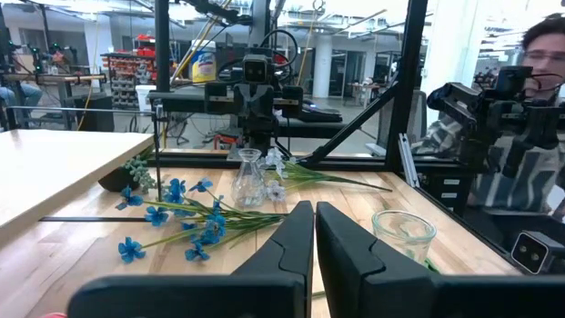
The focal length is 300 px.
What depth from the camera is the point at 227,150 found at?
2.695 feet

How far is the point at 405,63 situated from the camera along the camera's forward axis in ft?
2.33

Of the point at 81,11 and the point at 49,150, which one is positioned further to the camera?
the point at 81,11

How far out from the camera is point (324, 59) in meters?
3.98

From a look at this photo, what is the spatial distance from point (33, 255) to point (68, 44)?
4.42m

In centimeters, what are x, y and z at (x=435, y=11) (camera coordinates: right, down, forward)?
(169.0, -163.3, 321.1)

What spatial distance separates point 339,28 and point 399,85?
3.52 metres

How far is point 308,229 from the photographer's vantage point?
0.08 meters

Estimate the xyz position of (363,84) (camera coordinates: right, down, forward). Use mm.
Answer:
(1114, -1030, 4032)

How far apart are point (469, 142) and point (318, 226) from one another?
848 mm

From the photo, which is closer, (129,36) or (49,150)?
(49,150)

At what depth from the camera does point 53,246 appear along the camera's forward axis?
38.8 centimetres

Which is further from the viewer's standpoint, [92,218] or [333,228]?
[92,218]

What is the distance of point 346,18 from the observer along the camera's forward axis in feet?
12.58

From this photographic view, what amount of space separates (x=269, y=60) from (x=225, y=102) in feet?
0.38

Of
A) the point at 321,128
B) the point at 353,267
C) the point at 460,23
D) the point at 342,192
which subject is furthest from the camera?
the point at 460,23

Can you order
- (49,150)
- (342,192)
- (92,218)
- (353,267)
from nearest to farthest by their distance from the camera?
1. (353,267)
2. (49,150)
3. (92,218)
4. (342,192)

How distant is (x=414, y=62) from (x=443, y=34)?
318.0cm

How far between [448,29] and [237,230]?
3739mm

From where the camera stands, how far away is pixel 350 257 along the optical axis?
0.212 ft

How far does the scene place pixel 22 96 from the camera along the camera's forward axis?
324.7cm

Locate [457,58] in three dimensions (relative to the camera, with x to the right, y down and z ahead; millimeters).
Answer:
(2001, -1151, 3319)

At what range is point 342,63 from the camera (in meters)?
3.98
